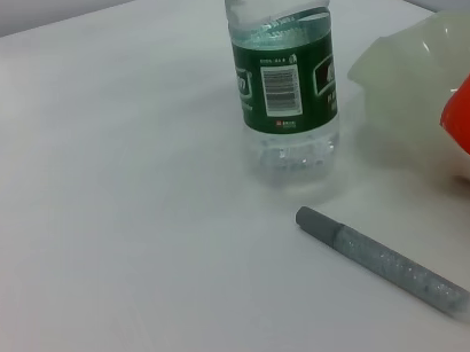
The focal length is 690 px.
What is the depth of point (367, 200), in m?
0.433
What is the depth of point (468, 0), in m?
0.636
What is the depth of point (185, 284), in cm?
38.8
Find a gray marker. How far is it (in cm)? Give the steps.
Location: (437, 291)
Opposite edges: (390, 280), (403, 256)
Size in the image = sqrt((403 - 390)^2 + (280 - 256)^2) = 27 px
Actual size ≈ 1.4 cm
Depth = focal length * actual size / size in the image = 690 * 1.4 / 27 = 35.8 cm
